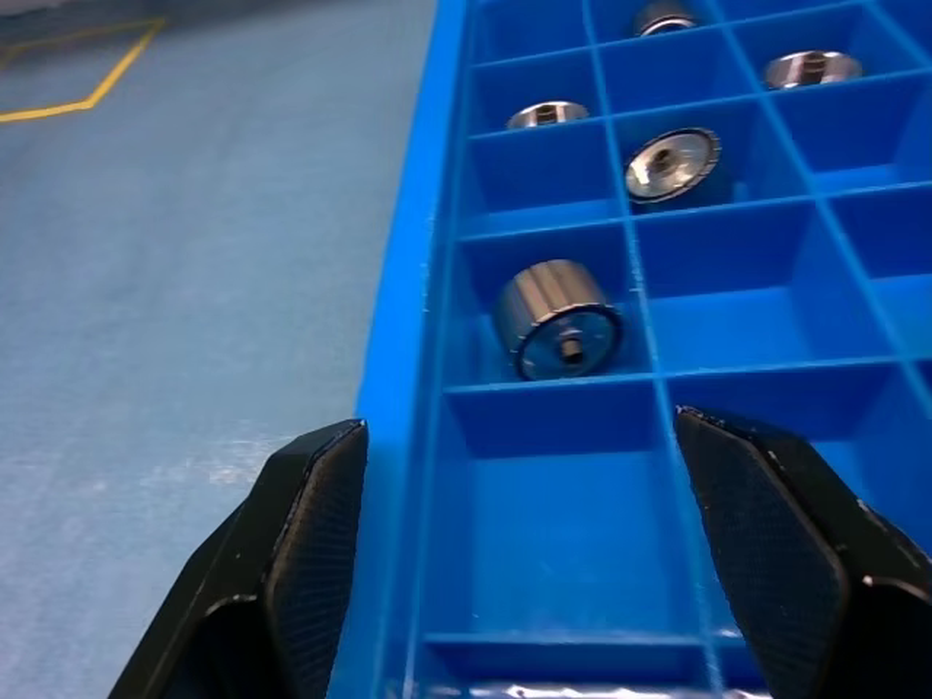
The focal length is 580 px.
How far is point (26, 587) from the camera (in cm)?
18.6
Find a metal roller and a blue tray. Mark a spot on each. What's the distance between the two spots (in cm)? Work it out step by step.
Metal roller: at (558, 326), depth: about 16.0 cm
Blue tray: at (535, 549), depth: about 15.3 cm
Offset in the image plane: about 6.0 cm
Depth offset = 16.0 - 15.3 = 0.7 cm
Distance = sqrt(offset in the image plane^2 + depth offset^2) = sqrt(6.0^2 + 0.7^2) = 6.0 cm
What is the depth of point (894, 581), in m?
0.059
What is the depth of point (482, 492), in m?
0.165
